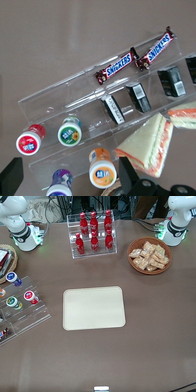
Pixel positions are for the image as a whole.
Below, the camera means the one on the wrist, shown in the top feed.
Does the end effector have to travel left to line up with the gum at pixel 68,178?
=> Yes
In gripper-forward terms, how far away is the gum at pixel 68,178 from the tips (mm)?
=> Roughly 217 mm
